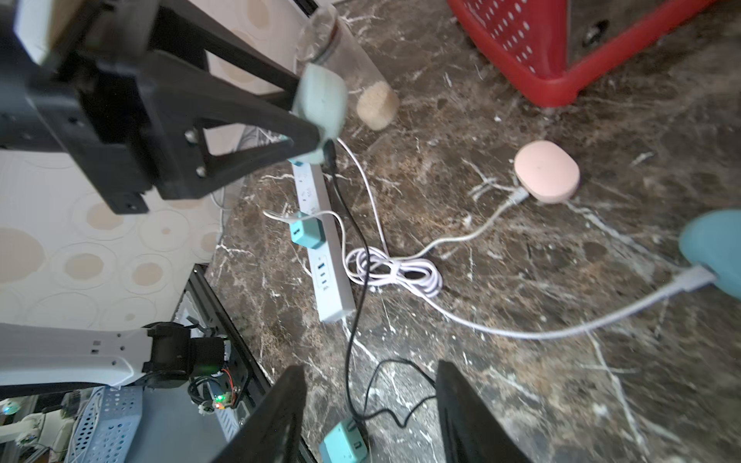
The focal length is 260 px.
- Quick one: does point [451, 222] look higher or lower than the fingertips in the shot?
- Higher
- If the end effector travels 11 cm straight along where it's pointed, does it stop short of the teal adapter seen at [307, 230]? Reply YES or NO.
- YES
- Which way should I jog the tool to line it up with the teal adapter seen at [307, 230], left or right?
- Left
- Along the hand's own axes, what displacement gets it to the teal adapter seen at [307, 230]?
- Left 8.9 cm, then down 7.4 cm, then forward 26.0 cm
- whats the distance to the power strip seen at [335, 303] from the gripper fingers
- About 25.7 cm
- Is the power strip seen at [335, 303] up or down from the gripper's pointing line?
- Down
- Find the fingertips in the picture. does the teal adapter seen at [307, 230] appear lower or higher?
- Higher
